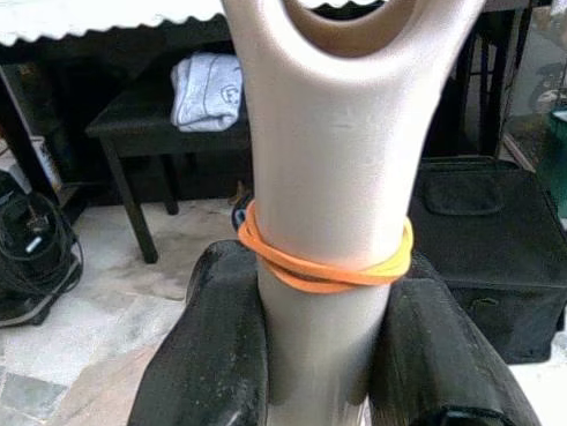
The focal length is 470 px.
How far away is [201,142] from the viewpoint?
1.087 m

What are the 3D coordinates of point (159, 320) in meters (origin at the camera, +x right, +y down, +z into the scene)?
(-0.309, 0.268, 1.167)

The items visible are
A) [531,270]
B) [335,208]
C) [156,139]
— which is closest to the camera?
[335,208]

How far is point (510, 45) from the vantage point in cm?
109.7

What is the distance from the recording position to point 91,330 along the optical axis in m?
1.163

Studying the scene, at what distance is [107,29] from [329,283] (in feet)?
3.720

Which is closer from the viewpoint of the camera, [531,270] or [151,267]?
[531,270]

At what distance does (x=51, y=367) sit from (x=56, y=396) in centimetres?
8.7

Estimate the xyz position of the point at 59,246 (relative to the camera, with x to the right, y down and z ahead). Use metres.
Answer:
(-0.591, 0.088, 1.234)

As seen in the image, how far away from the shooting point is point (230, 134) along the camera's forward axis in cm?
106.5

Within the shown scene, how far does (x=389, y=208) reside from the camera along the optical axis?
0.062m

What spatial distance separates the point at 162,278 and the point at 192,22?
664mm

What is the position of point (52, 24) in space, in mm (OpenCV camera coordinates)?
(-511, -416, 1050)

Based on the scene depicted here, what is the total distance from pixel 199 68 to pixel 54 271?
25.31 inches

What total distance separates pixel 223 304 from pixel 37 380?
3.895ft

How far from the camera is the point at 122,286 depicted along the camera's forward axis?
4.217ft

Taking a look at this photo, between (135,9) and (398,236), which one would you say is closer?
(398,236)

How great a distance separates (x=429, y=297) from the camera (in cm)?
7.9

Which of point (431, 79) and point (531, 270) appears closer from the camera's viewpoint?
point (431, 79)

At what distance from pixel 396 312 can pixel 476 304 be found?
88.7 centimetres

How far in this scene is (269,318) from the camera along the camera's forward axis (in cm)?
7.2

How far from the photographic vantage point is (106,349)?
1108mm

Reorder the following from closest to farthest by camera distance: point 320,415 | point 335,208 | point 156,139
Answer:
point 335,208 < point 320,415 < point 156,139
